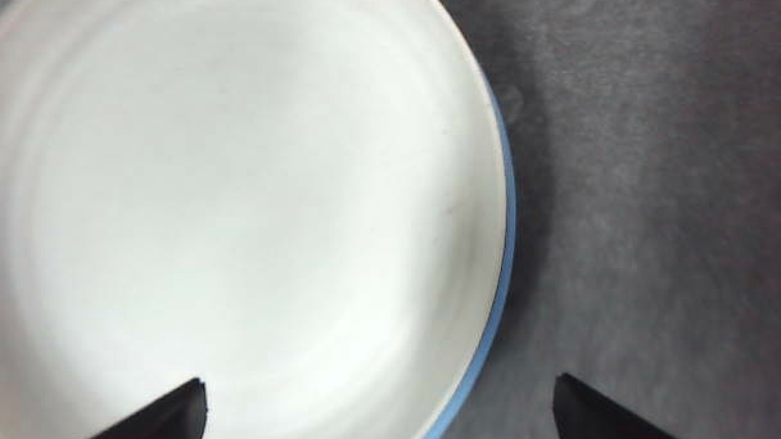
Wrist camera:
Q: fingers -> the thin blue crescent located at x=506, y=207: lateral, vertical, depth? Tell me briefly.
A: 0.036m to the right, 0.025m up and 0.057m forward to reach the thin blue crescent located at x=506, y=207.
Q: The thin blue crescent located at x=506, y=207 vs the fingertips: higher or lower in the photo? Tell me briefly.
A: The thin blue crescent located at x=506, y=207 is higher in the photo.
